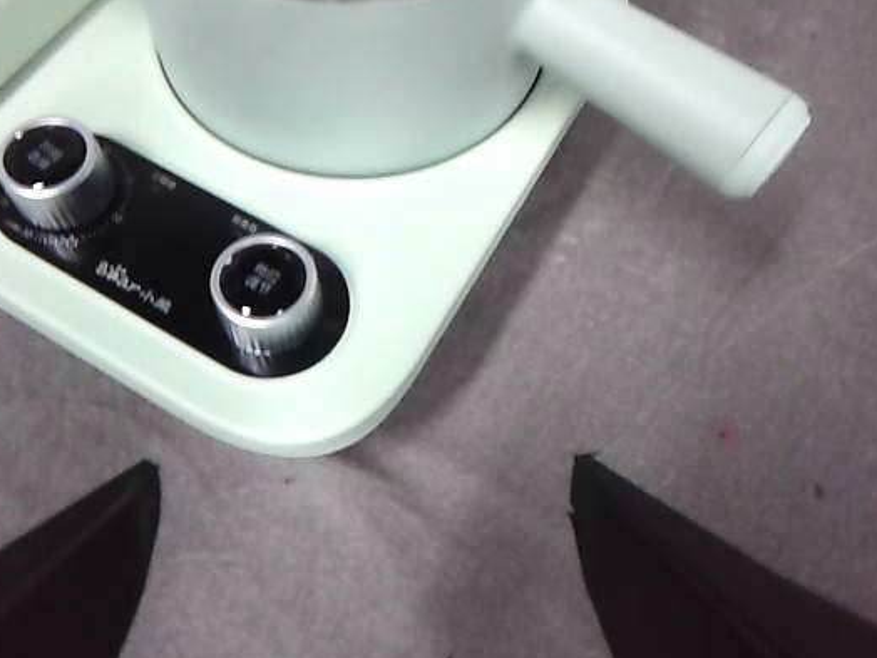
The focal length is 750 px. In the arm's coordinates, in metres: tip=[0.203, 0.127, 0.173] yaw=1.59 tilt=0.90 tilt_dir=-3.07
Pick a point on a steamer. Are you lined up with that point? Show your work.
Steamer: at (367, 71)
Where the gripper would land if lowered vertically: (386, 621)
Gap right in the image ≈ -0.003 m
Gap up in the image ≈ 0.134 m
Image right, in the arm's axes = (cos(yaw), sin(yaw)) = (cos(1.59), sin(1.59)) = (-0.019, 1.000)
Image up, in the arm's axes = (-sin(yaw), cos(yaw)) = (-1.000, -0.019)
Move = gap right × image right + gap up × image up = -0.003 × (-0.019, 1.000) + 0.134 × (-1.000, -0.019) = (-0.134, -0.006) m
Target = tip + move = (0.203, 0.127) + (-0.134, -0.006) = (0.069, 0.121) m
Distance to move = √((-0.134)² + (-0.006)²) = 0.134 m
Lined up (within 0.02 m)? 0.134 ≥ 0.02, so no
